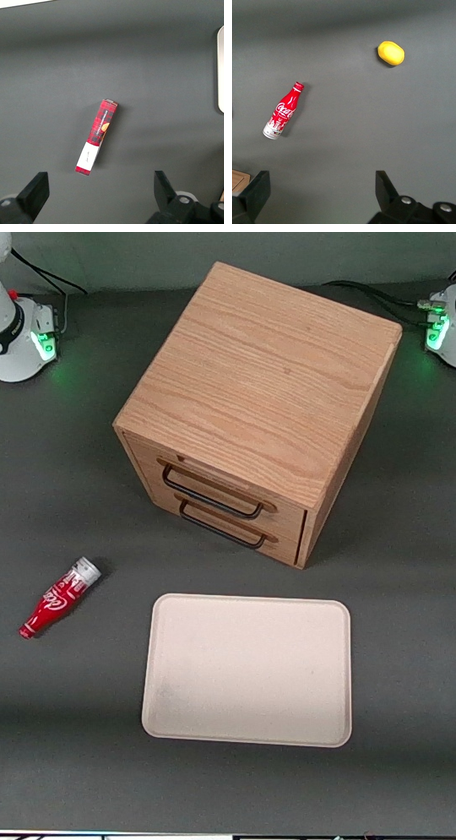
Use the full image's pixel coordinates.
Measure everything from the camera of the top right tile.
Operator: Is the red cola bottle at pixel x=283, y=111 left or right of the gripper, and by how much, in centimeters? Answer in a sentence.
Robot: The lateral shift required before the jaws line up with the red cola bottle at pixel x=283, y=111 is 13.6 cm left.
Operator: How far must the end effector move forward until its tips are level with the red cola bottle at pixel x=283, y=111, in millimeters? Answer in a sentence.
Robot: Ignoring sideways offset, the red cola bottle at pixel x=283, y=111 is ahead of the fingertips along the gripper's axis by 379 mm.
